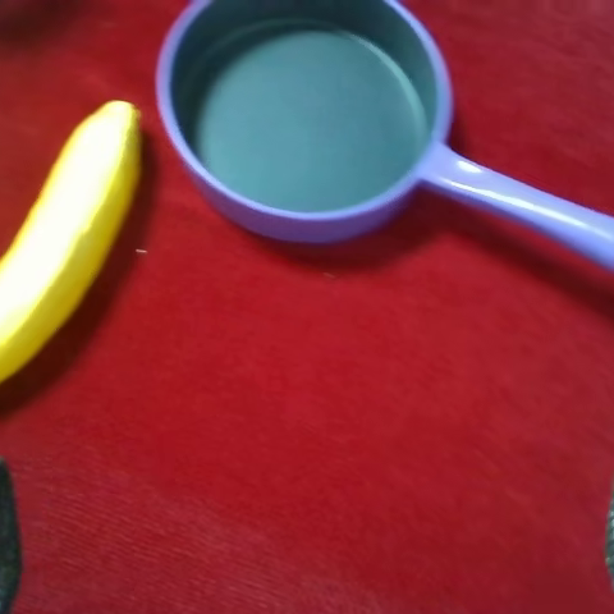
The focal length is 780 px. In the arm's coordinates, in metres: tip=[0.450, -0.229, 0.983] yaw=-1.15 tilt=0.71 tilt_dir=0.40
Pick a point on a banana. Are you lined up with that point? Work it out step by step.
Banana: pixel (19, 294)
Spot straight below the gripper: (269, 544)
Offset right in the image: about -0.113 m
Offset up in the image: about 0.109 m
Image right, in the arm's axes = (cos(yaw), sin(yaw)) = (cos(-1.15), sin(-1.15)) = (0.408, -0.913)
Image up, in the arm's axes = (-sin(yaw), cos(yaw)) = (0.913, 0.408)
Move = offset right * image right + offset up * image up = -0.113 * (0.408, -0.913) + 0.109 * (0.913, 0.408) = (0.053, 0.148) m
Goal = tip + move = (0.450, -0.229) + (0.053, 0.148) = (0.503, -0.081) m
Length of the move = sqrt(0.053^2 + 0.148^2) = 0.157 m
Lined up (within 0.02 m)? 0.157 >= 0.02, so no
